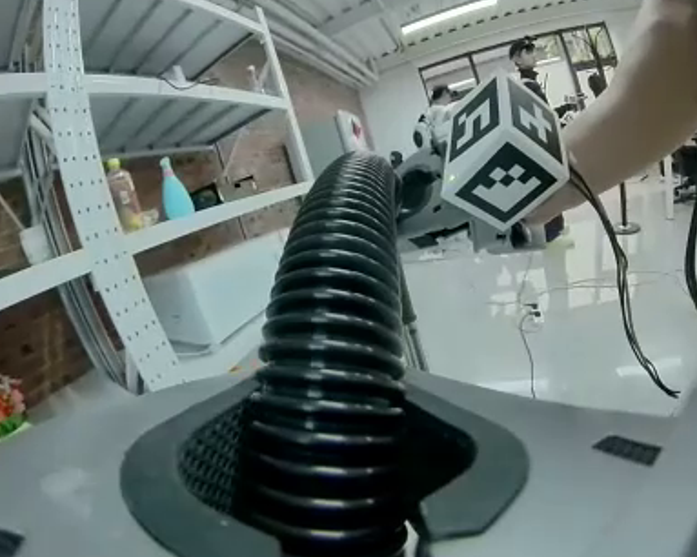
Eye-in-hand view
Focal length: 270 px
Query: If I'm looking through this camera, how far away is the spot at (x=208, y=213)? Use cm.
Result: 74.7 cm
